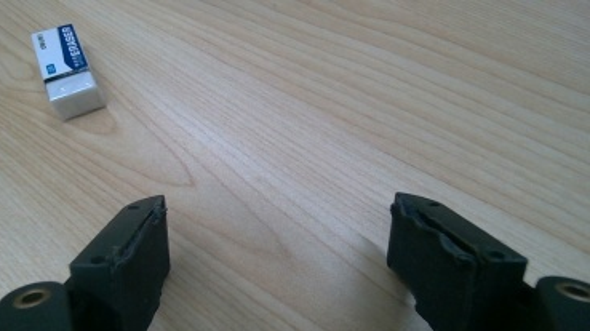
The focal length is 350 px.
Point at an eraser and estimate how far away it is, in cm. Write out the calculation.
Pixel: (75, 95)
Endpoints: (43, 79), (87, 63)
Size in pixels = sqrt((87 - 43)**2 + (79 - 63)**2) = 47 px
True size ~ 1.7 cm
Depth = focal length * true size / size in pixels = 350 * 1.7 / 47 = 12.7 cm
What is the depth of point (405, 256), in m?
0.082
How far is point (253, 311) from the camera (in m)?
0.099
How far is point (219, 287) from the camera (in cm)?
10.2
